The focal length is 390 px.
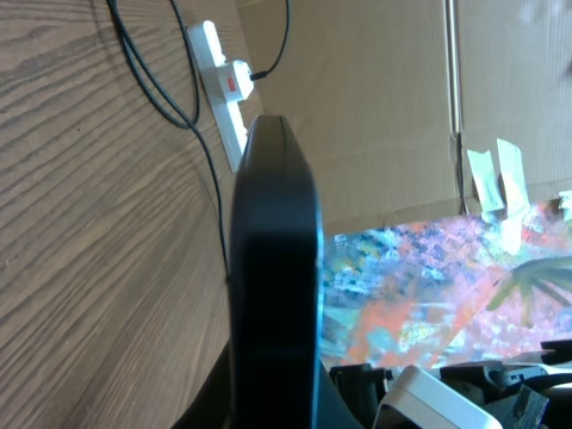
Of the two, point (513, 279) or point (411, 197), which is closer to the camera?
point (411, 197)

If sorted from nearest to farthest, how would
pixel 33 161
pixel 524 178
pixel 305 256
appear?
pixel 305 256
pixel 33 161
pixel 524 178

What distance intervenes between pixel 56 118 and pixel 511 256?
45.05 inches

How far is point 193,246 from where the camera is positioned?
15.70 inches

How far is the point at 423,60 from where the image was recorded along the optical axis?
853 mm

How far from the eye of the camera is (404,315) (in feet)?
3.846

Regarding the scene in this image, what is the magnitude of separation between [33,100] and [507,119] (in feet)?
3.148

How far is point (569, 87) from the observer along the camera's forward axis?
871 mm

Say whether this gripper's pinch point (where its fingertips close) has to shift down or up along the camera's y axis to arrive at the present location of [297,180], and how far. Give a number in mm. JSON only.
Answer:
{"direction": "up", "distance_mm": 40}

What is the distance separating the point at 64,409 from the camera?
0.659 feet

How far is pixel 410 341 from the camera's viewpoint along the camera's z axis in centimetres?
121.2

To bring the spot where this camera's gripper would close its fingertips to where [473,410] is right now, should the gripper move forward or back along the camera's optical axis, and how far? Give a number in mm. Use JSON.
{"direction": "forward", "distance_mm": 66}

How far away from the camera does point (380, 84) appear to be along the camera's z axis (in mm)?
875

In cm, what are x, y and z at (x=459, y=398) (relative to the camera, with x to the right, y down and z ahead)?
(7.3, 7.8, 16.4)

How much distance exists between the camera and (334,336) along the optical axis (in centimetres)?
122.5

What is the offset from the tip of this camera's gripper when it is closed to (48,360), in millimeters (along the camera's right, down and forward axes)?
(-120, 42, 101)

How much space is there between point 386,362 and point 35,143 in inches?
49.39

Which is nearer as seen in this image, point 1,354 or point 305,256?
point 305,256

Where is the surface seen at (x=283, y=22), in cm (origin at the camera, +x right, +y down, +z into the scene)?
(-0.7, -41.9, 84.1)

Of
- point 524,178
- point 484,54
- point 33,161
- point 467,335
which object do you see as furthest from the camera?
point 467,335

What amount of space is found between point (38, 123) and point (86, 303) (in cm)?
11.0

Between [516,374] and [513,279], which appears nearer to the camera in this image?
[516,374]

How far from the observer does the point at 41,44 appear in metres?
0.232

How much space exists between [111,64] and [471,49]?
2.613 ft

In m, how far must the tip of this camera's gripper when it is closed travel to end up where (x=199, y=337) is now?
0.303

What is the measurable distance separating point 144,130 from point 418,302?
3.334 feet

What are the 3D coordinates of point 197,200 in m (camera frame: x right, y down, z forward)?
(-0.099, -0.015, 0.430)
